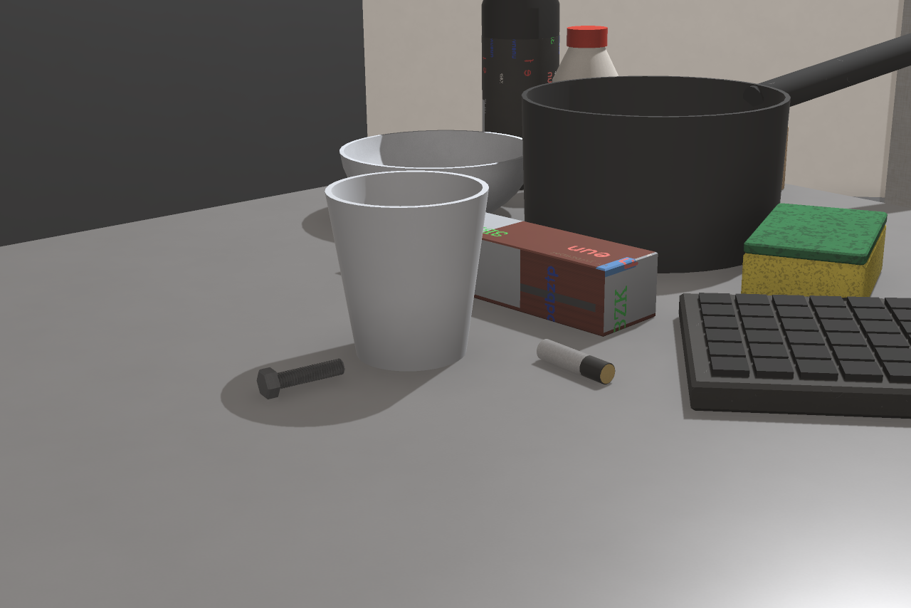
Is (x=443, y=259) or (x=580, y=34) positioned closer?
(x=443, y=259)

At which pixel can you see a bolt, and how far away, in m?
[296,376], 0.569 m

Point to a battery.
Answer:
(576, 361)

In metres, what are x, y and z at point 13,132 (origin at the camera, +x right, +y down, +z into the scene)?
(-0.413, -0.160, 1.147)

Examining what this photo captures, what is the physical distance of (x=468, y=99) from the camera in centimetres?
446.6

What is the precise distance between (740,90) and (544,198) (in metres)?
0.173

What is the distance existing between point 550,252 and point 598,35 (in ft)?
0.966

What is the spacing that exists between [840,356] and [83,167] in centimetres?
85.1

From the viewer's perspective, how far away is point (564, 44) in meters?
4.342

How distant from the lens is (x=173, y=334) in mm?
650

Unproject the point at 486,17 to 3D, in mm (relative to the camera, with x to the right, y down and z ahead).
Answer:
(23, -217, 929)

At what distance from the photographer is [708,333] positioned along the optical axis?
1.933ft

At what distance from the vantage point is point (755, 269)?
67.0 cm

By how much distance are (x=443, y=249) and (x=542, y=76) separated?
396mm

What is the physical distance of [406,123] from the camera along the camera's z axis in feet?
14.882

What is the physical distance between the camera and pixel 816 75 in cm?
83.3

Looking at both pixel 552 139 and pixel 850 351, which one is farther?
pixel 552 139

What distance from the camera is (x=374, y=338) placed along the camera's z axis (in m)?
0.592

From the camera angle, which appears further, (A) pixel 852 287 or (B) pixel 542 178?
(B) pixel 542 178
